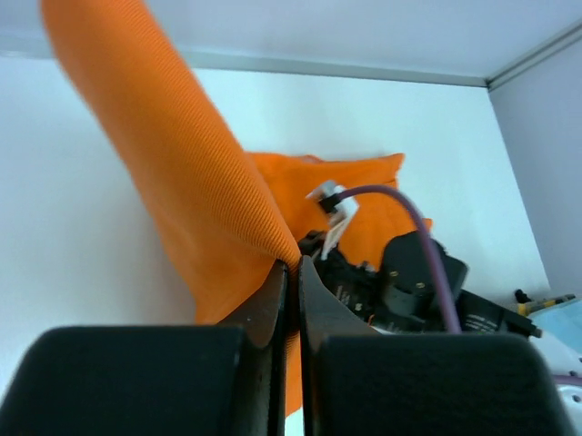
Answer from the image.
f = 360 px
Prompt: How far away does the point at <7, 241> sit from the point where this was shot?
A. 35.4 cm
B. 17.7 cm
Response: A.

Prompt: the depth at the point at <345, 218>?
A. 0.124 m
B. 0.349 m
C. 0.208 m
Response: B.

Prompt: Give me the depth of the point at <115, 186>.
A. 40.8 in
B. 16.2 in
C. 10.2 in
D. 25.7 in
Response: B.

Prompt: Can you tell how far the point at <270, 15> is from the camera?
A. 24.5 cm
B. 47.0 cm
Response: B.

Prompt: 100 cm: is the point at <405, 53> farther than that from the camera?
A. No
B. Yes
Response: A.

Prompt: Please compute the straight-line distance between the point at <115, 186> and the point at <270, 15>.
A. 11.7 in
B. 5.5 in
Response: A.

